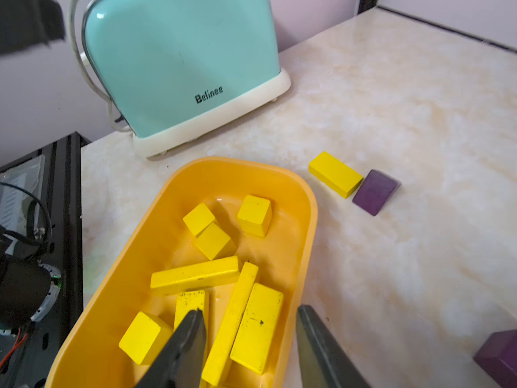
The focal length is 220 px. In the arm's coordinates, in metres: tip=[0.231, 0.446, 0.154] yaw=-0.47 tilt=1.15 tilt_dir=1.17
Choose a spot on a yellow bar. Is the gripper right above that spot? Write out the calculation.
Yellow bar: pixel (216, 365)
Spot straight below the gripper: (273, 352)
Gap right in the image ~ -0.044 m
Gap up in the image ~ -0.008 m
Image right, in the arm's axes = (cos(yaw), sin(yaw)) = (cos(-0.47), sin(-0.47)) = (0.892, -0.453)
Image up, in the arm's axes = (-sin(yaw), cos(yaw)) = (0.453, 0.892)
Move = gap right * image right + gap up * image up = -0.044 * (0.892, -0.453) + (-0.008) * (0.453, 0.892) = (-0.043, 0.013) m
New position = tip + move = (0.231, 0.446) + (-0.043, 0.013) = (0.188, 0.459) m
Distance to move = sqrt((-0.043)**2 + 0.013**2) = 0.045 m
Lined up (within 0.02 m)? 0.045 >= 0.02, so no
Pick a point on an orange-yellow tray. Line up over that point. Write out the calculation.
Orange-yellow tray: pixel (94, 372)
Spot straight below the gripper: (273, 352)
Gap right in the image ~ -0.149 m
Gap up in the image ~ -0.013 m
Image right, in the arm's axes = (cos(yaw), sin(yaw)) = (cos(-0.47), sin(-0.47)) = (0.892, -0.453)
Image up, in the arm's axes = (-sin(yaw), cos(yaw)) = (0.453, 0.892)
Move = gap right * image right + gap up * image up = -0.149 * (0.892, -0.453) + (-0.013) * (0.453, 0.892) = (-0.139, 0.056) m
New position = tip + move = (0.231, 0.446) + (-0.139, 0.056) = (0.092, 0.502) m
Distance to move = sqrt((-0.139)**2 + 0.056**2) = 0.150 m
Already lined up (within 0.02 m)? 0.150 >= 0.02, so no
